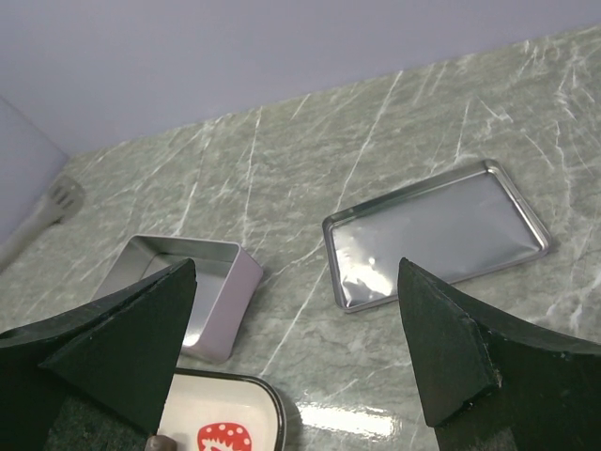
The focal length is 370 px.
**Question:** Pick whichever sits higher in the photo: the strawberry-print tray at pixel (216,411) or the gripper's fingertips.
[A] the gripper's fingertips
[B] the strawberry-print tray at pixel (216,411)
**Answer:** [A]

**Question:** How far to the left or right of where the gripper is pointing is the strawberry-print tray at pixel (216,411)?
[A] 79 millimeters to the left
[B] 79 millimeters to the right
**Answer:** [A]

